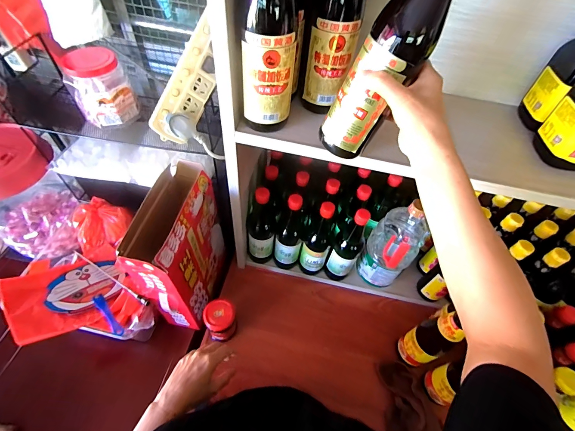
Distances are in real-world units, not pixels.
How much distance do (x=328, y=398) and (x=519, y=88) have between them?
72.9 cm

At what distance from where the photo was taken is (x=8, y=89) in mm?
823

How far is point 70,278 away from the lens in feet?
2.348

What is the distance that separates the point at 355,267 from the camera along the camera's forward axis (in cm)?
79.3

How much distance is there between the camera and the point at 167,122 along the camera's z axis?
51.7cm

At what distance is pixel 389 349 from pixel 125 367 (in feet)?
2.396

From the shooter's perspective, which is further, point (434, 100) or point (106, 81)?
point (106, 81)

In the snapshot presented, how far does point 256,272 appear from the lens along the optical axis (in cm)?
81.1

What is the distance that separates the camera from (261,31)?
1.154 ft

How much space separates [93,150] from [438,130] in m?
0.705

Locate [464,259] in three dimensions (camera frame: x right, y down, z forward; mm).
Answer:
(190, 47, 320)

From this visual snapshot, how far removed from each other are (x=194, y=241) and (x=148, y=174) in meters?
0.217

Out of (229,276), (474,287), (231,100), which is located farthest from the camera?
(229,276)

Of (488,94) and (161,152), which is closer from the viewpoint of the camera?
(488,94)

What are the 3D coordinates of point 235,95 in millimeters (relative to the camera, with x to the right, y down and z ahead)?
(-72, -165, 411)

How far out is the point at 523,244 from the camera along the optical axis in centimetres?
59.3

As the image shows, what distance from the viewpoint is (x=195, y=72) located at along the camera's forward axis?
20.54 inches

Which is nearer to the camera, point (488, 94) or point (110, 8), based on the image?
point (488, 94)

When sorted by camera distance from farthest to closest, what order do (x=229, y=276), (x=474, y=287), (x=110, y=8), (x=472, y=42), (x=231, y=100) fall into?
(x=229, y=276) → (x=110, y=8) → (x=472, y=42) → (x=231, y=100) → (x=474, y=287)

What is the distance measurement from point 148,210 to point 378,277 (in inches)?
21.16

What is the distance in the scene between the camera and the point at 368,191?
2.114 feet

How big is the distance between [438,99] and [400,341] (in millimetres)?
596

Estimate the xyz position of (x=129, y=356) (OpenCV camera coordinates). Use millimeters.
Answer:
(-452, 405, 855)
